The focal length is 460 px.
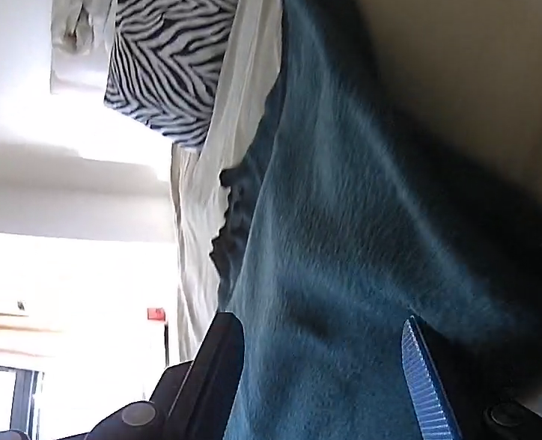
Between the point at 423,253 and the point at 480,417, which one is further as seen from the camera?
the point at 423,253

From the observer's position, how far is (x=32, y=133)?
2080mm

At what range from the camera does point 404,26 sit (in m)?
0.153

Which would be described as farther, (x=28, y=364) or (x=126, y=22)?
(x=28, y=364)

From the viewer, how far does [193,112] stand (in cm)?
85.4

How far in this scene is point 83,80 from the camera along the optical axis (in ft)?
6.047

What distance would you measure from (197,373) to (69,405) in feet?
9.430

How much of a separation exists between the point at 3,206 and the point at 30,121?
0.478 metres

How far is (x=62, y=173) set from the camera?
227.3 centimetres

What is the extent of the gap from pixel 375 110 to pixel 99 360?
2803 mm

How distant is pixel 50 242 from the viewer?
2137mm

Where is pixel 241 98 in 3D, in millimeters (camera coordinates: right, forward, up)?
(-35, 516, 138)

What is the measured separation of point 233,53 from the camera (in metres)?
0.629

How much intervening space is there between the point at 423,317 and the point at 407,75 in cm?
8.6

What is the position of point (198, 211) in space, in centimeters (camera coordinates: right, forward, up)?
(-12.4, 78.9, 1.4)

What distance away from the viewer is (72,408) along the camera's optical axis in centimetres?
245.0

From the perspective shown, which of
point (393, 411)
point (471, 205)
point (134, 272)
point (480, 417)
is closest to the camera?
point (480, 417)

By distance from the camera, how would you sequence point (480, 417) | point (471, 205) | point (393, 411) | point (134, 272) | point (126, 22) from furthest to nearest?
point (134, 272) → point (126, 22) → point (393, 411) → point (471, 205) → point (480, 417)

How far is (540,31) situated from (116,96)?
93.7 centimetres

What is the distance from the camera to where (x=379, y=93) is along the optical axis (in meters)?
0.151

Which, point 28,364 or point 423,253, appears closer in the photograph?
point 423,253

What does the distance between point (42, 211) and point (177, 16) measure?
1.811 metres

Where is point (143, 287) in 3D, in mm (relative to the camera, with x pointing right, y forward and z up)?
(-701, 2456, -367)
